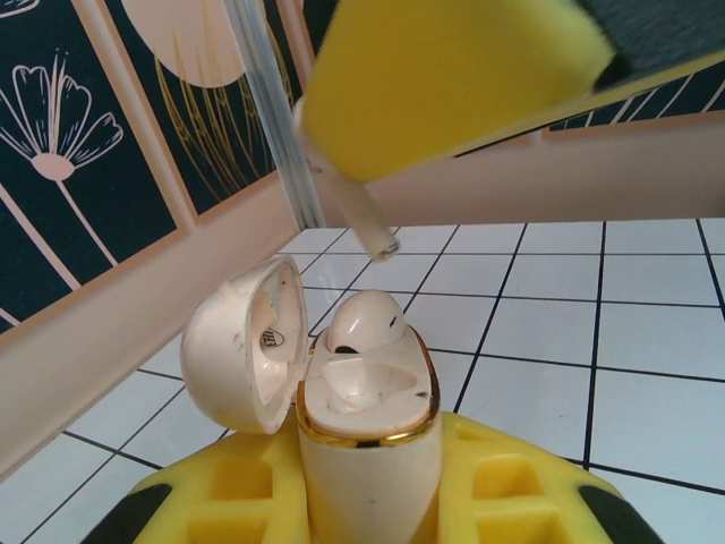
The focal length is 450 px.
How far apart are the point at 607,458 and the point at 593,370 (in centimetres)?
8.9

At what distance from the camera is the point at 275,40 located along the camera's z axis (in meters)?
0.748

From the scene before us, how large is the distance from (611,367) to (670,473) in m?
0.101

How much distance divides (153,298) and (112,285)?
0.202 ft

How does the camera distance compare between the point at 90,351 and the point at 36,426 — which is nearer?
the point at 36,426

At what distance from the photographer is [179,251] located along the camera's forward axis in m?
0.659

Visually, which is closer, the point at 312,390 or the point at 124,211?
the point at 312,390

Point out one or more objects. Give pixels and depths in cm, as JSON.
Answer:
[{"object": "lid", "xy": [240, 346], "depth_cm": 5.9}, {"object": "charging case", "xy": [368, 455], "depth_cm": 5.8}, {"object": "seated earbud", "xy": [365, 323], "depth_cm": 8.4}]

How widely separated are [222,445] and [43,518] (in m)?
0.437

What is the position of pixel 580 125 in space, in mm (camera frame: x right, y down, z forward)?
(304, -206, 613)

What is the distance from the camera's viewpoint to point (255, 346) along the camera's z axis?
2.75 inches

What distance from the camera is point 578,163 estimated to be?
0.637 meters

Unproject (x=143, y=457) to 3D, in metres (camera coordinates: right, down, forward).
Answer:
(-0.203, 0.171, 0.415)

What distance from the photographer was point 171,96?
0.640 m

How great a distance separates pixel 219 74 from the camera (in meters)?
0.713

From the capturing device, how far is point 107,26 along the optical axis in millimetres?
557

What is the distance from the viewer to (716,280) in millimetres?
436

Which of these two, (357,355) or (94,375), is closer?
(357,355)
